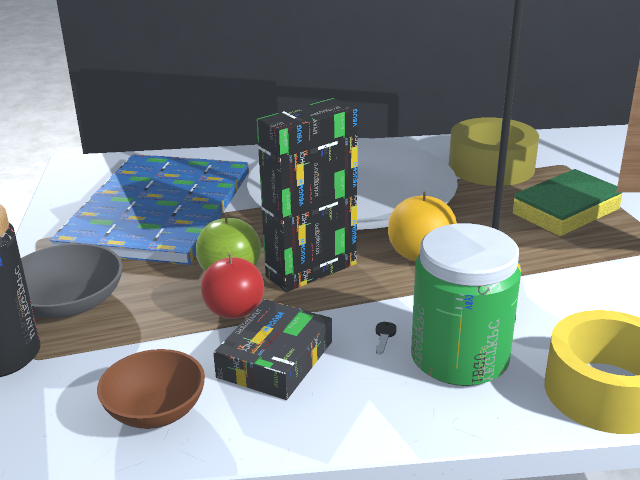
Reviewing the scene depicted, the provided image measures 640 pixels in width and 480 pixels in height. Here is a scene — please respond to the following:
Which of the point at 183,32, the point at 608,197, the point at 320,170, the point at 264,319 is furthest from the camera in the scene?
the point at 183,32

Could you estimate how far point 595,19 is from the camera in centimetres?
139.1

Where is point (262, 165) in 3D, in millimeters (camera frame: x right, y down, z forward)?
(-56, -72, 791)

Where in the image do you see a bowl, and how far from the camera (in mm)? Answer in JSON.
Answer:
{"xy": [151, 388], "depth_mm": 702}

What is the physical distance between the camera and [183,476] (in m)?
0.619

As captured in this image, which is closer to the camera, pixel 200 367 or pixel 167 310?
pixel 200 367

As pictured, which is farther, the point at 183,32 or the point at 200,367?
the point at 183,32

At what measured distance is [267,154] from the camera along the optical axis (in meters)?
0.776

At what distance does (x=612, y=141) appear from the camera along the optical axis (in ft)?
3.790

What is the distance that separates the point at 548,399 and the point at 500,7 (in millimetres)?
860

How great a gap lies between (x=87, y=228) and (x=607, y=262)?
1.883ft

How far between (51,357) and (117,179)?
343 mm

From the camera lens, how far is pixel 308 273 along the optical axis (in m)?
0.841

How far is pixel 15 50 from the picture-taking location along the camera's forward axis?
3.717 meters

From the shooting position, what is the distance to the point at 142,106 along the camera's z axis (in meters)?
1.387

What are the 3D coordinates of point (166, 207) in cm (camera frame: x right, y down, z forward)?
(-18.2, -3.8, 96.9)

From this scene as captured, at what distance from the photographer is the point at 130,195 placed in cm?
99.8

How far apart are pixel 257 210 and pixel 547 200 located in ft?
1.118

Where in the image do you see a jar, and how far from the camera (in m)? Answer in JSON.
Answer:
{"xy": [465, 303], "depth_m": 0.656}
